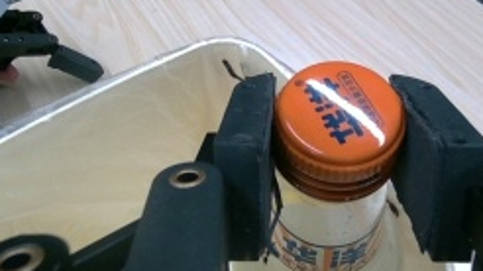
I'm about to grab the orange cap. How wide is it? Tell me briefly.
Approximately 2.5 centimeters.
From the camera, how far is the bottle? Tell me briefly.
I'd say 9.3 centimeters.
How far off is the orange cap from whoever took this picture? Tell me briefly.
It's about 8.6 centimeters away.
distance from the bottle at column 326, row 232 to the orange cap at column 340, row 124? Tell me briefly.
Best guess: 2.5 centimeters.
